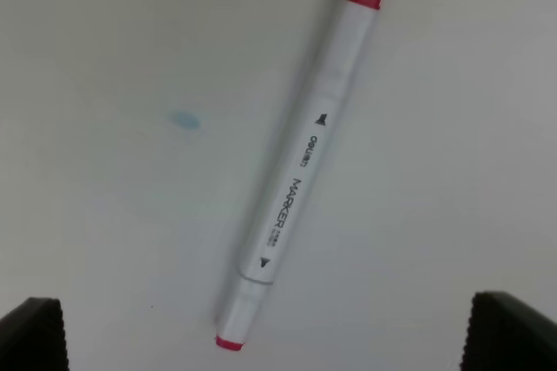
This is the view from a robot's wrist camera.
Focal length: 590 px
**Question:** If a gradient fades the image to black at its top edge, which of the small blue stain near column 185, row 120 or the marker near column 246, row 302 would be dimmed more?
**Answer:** the small blue stain

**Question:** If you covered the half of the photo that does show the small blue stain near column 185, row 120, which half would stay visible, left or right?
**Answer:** right

